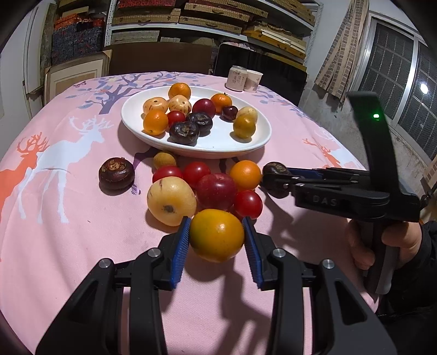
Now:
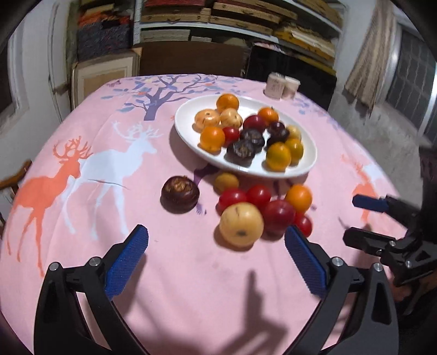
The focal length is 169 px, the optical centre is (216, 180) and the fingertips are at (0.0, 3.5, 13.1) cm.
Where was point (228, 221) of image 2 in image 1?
[152, 196]
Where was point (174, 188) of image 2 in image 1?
[109, 167]
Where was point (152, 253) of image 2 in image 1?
[83, 233]
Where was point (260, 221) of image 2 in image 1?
[191, 195]
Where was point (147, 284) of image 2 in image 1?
[73, 263]
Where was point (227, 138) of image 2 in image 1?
[171, 121]
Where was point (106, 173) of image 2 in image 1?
[56, 161]
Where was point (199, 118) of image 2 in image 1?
[146, 106]
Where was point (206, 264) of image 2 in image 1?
[135, 246]
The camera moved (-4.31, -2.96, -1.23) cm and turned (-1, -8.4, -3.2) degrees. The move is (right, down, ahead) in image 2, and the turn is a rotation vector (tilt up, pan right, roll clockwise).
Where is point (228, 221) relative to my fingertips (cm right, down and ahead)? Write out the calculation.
Match in image 1: (152, 196)
Lens distortion: small
Corrected for the turn = (152, 196) rotated by (1, 8.4, 3.2) degrees = (178, 190)
Disparity in x = 178 − 228 = -50 px
Pixels from centre = 178 − 216 = -38 px
Depth = (focal length × move right − pixels from centre × move ahead) / disparity = (169 × (-4.31) − (-38) × (-1.23)) / (-50) = (-728.39 − 46.74) / (-50) = -775.13 / (-50) = 15.5 cm
Right of the camera ≈ 1.2 cm
Down from the camera ≈ 3.9 cm
Offset = (right, down, depth) − fingertips = (1.2, 3.9, 15.5) − (0.0, 3.5, 13.1) = (1.2, 0.4, 2.4) cm
If I closed now, would that point be between the fingertips? no
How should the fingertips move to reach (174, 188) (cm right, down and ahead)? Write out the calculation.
Match in image 1: (109, 167)
Lens distortion: too large to triangulate
Depth ≈ 17.8 cm
Right of the camera = (x − centre x) × depth / focal length = (174 − 216) × 17.8 / 169 = -4.4 cm
Down from the camera = (y − centre y) × depth / focal length = (188 − 180) × 17.8 / 169 = 0.8 cm
Offset = (right, down, depth) − fingertips = (-4.4, 0.8, 17.8) − (0.0, 3.5, 13.1) = (-4.4, -2.7, 4.7) cm
If I closed now, would that point be between the fingertips? no
